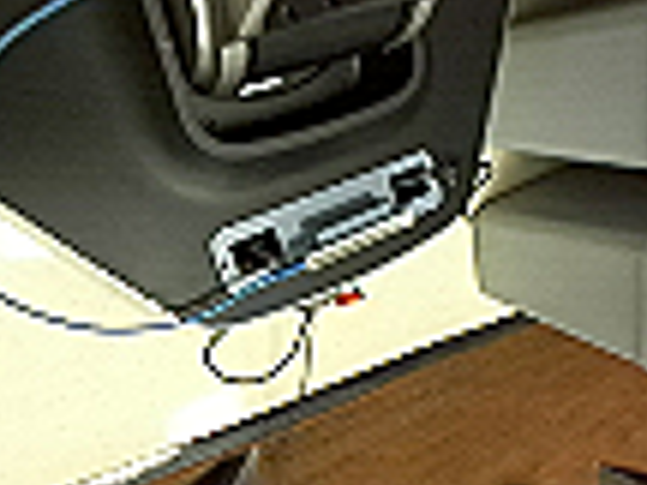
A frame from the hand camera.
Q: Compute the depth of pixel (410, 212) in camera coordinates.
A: 45.6 cm
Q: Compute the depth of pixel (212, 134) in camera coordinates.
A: 40.0 cm
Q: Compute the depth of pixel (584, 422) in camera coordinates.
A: 130.8 cm
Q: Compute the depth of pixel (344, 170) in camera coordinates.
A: 45.7 cm
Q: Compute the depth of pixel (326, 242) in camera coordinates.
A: 41.9 cm
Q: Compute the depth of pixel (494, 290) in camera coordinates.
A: 103.7 cm
